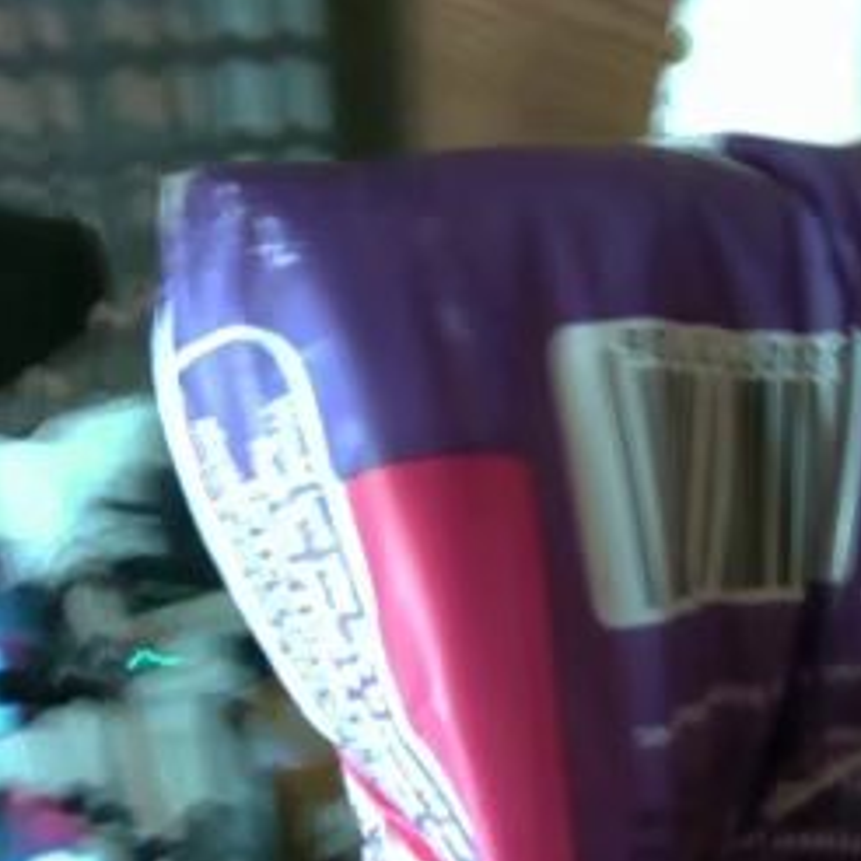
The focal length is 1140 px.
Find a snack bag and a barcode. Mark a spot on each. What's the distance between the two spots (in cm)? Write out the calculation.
Snack bag: at (855, 512), depth ~ 9.1 cm
Barcode: at (715, 418), depth ~ 8.3 cm
Difference across the image ~ 1.4 cm
Depth difference = 9.1 - 8.3 = 0.8 cm
Total distance = sqrt(difference across the image**2 + depth difference**2) = sqrt(1.4**2 + 0.8**2) = 1.6 cm
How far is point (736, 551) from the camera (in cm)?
8.4
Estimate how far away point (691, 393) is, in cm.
8.1
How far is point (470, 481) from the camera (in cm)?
7.4
